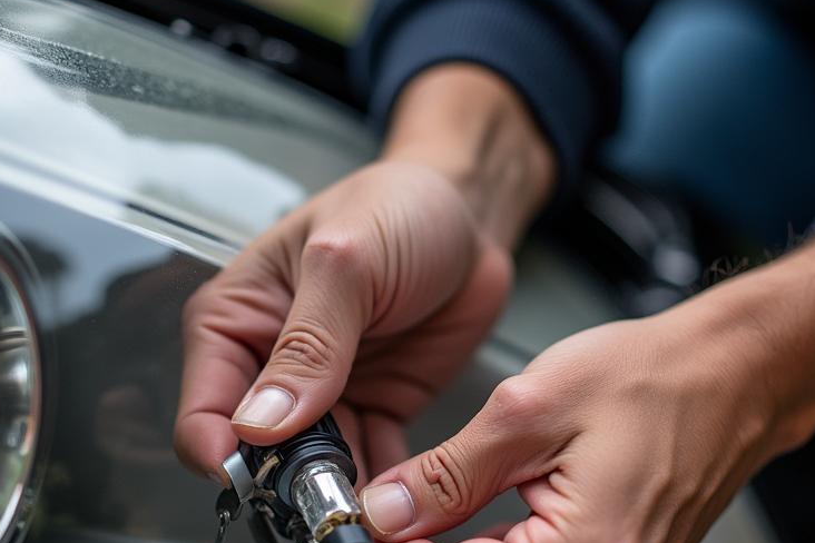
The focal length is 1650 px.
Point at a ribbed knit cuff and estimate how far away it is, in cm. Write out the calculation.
Position in the image: (503, 53)
Opposite edges: (392, 23), (612, 110)
Apparent size = √((612 − 392)² + (110 − 23)²) = 237 px
Physical size ≈ 8.5 cm
Distance = focal length × physical size ÷ apparent size = 1650 × 8.5 ÷ 237 = 59.2 cm
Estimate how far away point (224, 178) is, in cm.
43.6
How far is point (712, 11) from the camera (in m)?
0.787
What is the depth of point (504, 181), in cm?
55.6
